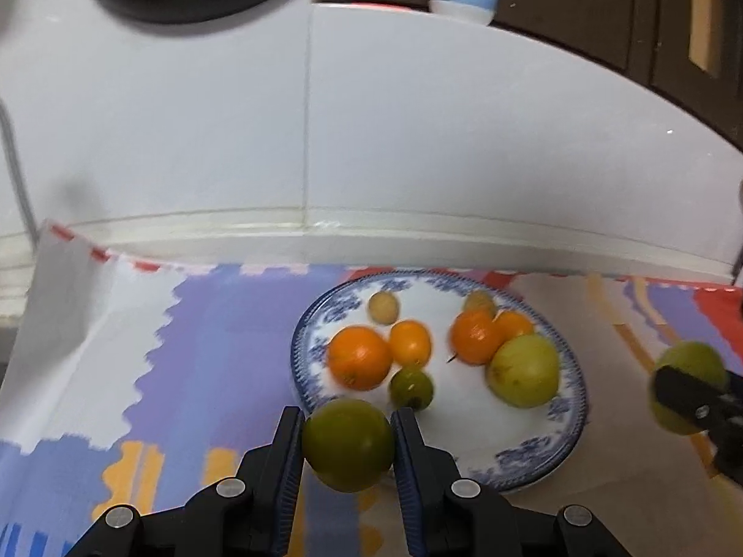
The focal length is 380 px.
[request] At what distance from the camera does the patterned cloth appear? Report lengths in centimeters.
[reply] 24.5 cm.
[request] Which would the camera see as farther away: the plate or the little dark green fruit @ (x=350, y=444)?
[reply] The plate.
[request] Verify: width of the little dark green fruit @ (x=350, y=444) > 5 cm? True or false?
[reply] False.
